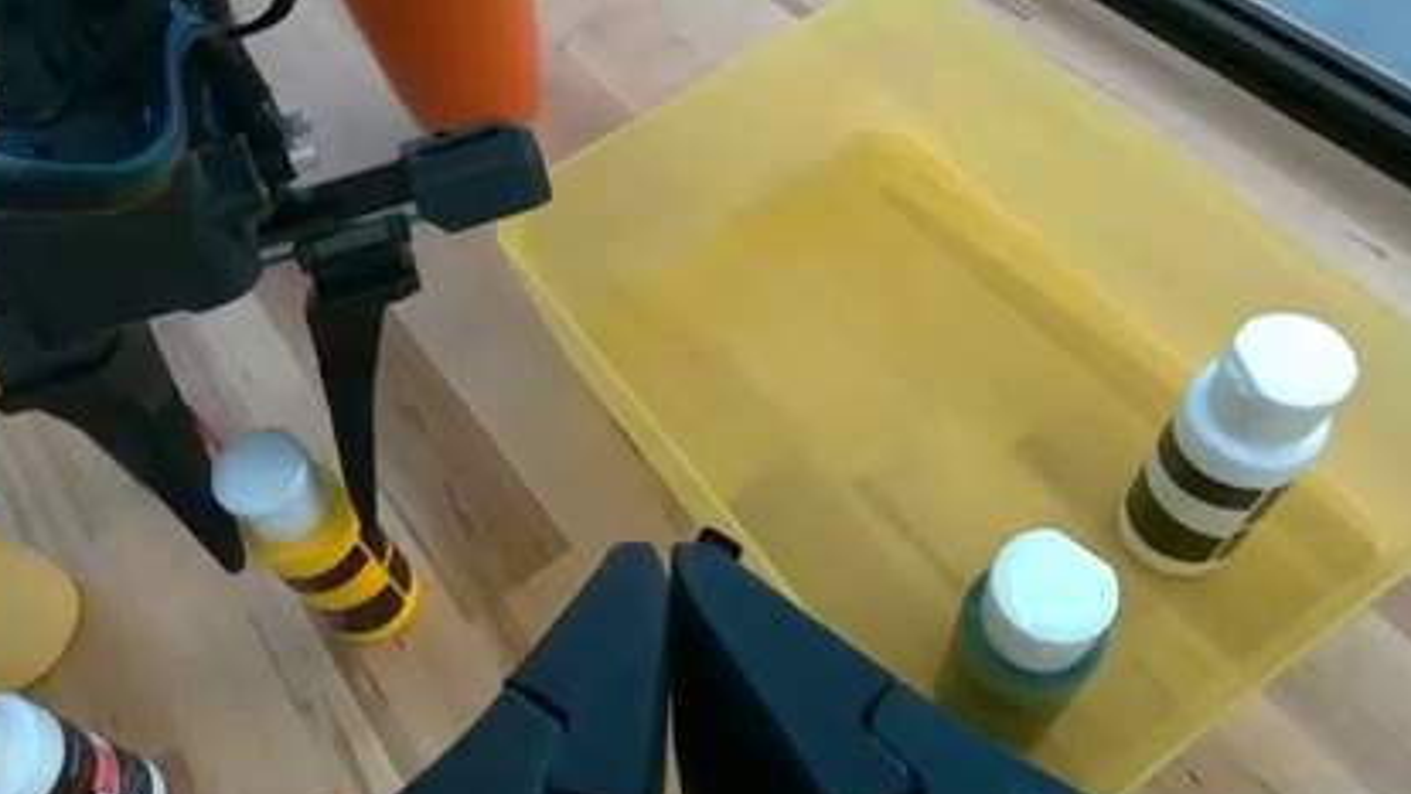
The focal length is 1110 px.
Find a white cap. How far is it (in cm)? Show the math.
Pixel: (1048, 611)
Edge pixels: (1007, 660), (1083, 547)
Size in pixels = sqrt((1083 - 1007)**2 + (660 - 547)**2) = 136 px
Actual size ~ 3.1 cm
Depth = focal length * actual size / size in pixels = 1110 * 3.1 / 136 = 25.3 cm
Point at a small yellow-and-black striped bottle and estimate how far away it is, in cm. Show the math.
Pixel: (328, 550)
Edge pixels: (277, 572), (349, 500)
Size in pixels = sqrt((349 - 277)**2 + (572 - 500)**2) = 102 px
Actual size ~ 2.9 cm
Depth = focal length * actual size / size in pixels = 1110 * 2.9 / 102 = 31.6 cm
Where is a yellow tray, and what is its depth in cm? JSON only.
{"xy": [898, 277], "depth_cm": 41.3}
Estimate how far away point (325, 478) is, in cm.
31.3
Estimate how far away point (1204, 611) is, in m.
0.33
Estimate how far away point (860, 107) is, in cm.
43.7
